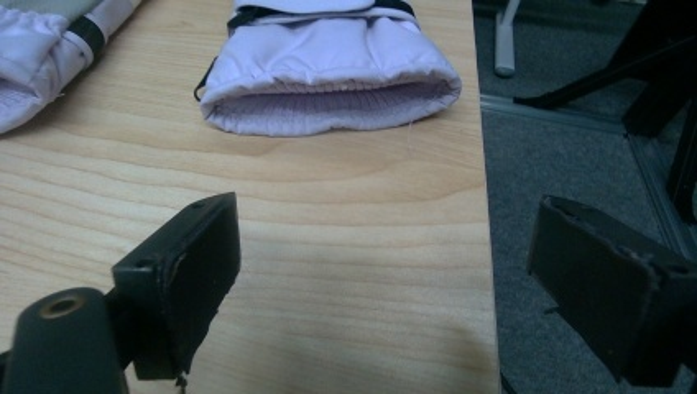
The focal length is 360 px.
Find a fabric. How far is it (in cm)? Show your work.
Position in the image: (329, 64)
Opposite edges: (212, 68), (452, 68)
Span in pixels = 452 - 212 = 240 px
Real span ~ 10.7 cm
Distance from the camera = focal length * real span / span in pixels = 360 * 10.7 / 240 = 16.0 cm
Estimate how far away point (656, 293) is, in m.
0.059
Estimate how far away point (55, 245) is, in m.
0.129
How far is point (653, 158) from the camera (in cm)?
107.1
